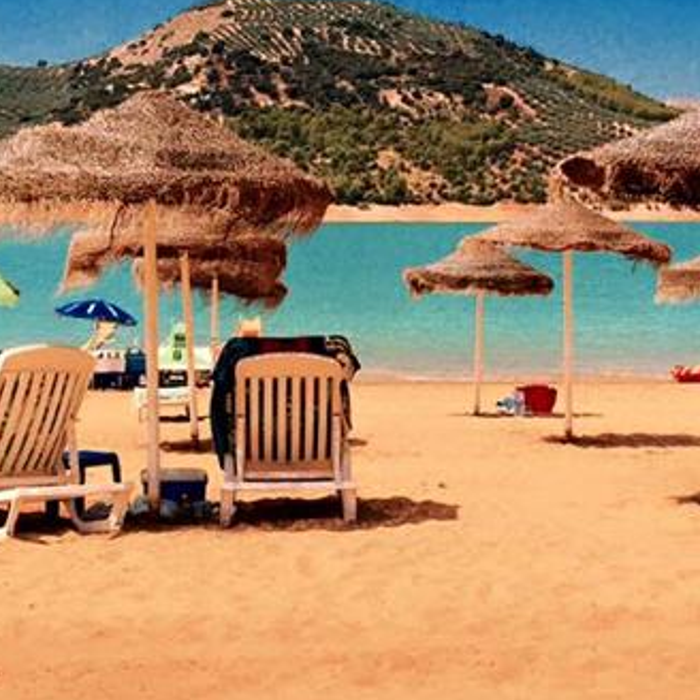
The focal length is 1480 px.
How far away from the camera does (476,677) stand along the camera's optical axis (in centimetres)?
475

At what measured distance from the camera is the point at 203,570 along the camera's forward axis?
6383mm

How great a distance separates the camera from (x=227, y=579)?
621cm

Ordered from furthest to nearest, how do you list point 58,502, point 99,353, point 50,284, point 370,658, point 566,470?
point 50,284 → point 99,353 → point 566,470 → point 58,502 → point 370,658

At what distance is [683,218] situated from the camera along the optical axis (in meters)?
74.9

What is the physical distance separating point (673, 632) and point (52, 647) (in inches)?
85.7

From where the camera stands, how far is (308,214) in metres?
8.13

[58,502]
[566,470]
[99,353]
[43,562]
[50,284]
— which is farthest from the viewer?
[50,284]

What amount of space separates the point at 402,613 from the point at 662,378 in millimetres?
16621

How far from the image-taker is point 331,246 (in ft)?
202

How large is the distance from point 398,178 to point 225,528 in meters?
64.6

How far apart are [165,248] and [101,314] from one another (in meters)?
1.70

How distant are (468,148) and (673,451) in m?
64.4

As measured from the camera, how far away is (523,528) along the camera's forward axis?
7446 mm

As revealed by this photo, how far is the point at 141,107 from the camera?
8.00 meters

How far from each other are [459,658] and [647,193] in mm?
4228

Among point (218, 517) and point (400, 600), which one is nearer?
point (400, 600)

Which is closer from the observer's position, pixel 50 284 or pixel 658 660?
pixel 658 660

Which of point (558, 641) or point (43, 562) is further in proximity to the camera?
point (43, 562)

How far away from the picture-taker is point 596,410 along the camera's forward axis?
15866 mm

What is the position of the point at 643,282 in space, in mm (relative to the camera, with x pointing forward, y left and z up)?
(48024, -9425, 2181)

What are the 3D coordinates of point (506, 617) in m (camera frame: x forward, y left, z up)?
(5.56, -0.58, -0.99)

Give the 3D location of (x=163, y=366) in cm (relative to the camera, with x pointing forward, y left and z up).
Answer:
(1636, 207, -18)
